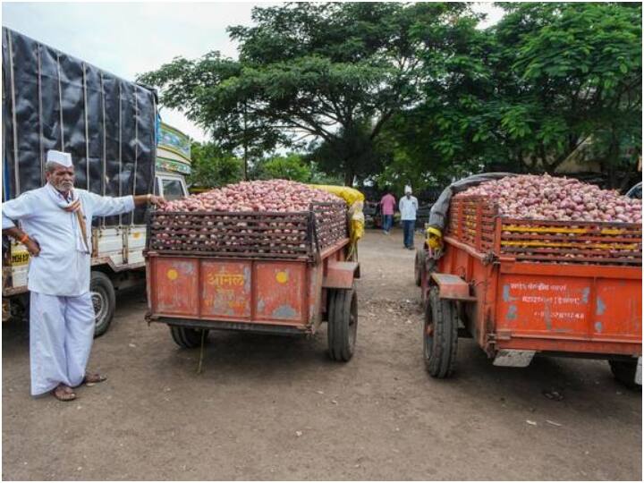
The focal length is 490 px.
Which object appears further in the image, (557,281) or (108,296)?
(108,296)

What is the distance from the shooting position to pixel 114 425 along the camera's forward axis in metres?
3.53

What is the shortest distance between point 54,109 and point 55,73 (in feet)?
1.17

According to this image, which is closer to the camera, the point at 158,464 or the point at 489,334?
the point at 158,464

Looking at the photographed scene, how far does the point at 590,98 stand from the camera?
14383mm

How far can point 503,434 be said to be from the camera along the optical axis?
3516 mm

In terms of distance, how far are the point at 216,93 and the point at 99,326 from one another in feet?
46.7

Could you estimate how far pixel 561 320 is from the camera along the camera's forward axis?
366cm

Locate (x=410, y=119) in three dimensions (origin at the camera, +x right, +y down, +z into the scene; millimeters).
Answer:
(3236, -4439, 17828)

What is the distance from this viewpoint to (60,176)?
12.7ft

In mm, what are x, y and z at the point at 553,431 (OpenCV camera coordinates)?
(1694, 1392, 3592)

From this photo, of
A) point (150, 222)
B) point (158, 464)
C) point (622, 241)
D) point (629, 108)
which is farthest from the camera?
point (629, 108)

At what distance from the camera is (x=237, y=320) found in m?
4.23

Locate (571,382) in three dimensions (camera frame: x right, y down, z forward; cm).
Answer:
(231, 131, 455)

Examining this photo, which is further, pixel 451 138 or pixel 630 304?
pixel 451 138

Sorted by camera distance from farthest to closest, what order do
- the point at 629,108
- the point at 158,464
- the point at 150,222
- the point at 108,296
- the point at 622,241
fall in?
the point at 629,108 > the point at 108,296 > the point at 150,222 > the point at 622,241 > the point at 158,464

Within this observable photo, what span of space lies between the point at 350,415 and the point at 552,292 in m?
1.77

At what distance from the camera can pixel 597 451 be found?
131 inches

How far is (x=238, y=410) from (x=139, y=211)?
12.1ft

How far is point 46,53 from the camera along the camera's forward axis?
4828 millimetres

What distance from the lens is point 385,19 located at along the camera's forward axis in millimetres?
18984

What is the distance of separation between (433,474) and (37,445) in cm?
258

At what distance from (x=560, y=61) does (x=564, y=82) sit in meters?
2.45
